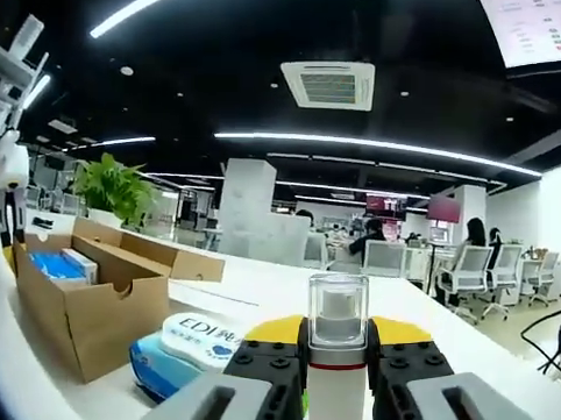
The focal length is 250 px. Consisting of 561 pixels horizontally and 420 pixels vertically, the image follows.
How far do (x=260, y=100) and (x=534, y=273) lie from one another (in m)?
4.990

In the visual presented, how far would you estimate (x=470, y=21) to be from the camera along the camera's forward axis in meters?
1.110

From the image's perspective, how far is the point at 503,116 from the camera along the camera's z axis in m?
1.996

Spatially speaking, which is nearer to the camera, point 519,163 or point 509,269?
point 509,269

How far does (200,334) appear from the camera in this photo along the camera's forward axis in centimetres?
18.5

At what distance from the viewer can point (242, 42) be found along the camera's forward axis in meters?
2.093

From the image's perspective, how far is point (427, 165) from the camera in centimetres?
393.8

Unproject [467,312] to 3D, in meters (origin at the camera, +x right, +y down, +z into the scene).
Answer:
(2.317, 1.366, 2.271)

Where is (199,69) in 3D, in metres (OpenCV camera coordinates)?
(-1.078, -1.691, 2.556)

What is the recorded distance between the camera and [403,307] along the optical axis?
52.5 centimetres

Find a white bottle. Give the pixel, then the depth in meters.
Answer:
[336, 384], 0.086 meters

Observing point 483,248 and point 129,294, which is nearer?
point 129,294

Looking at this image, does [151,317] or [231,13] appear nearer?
[151,317]

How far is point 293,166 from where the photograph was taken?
4.749 m

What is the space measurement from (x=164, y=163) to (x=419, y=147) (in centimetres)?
516.1

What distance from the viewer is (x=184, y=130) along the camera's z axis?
13.788 feet

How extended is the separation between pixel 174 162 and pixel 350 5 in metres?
4.688

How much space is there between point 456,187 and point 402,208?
2448 mm
